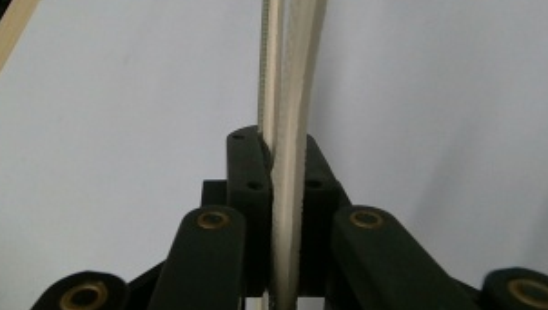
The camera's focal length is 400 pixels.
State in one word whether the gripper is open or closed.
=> Closed
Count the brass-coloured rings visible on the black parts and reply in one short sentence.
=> There are four brass-coloured rings.
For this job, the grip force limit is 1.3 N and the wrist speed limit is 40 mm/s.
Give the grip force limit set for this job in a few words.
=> 1.3 N
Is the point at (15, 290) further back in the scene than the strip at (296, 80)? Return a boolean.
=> True
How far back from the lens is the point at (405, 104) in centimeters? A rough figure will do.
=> 17
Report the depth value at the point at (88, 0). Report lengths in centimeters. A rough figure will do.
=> 29
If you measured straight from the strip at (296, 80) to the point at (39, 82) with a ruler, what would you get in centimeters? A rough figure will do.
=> 28
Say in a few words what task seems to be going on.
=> Gripping long, thin, pale strips
